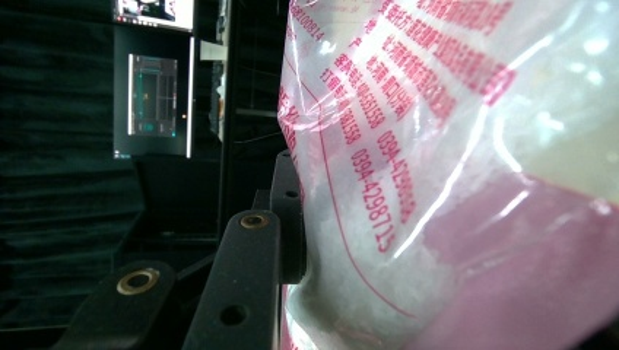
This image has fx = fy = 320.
(1) Depth reading at the spot at pixel (194,172)? Round it.
Solution: Around 1.8 meters
(2) What distance separates the spot at pixel (89,69) from the camera? Round it.
Solution: Around 1.8 meters
(3) In this picture, how far from the camera is the spot at pixel (67,298)? Round it.
Solution: Around 2.0 meters
(4) What's the camera's distance to the spot at pixel (250,143)? Round it.
Solution: Around 1.8 meters
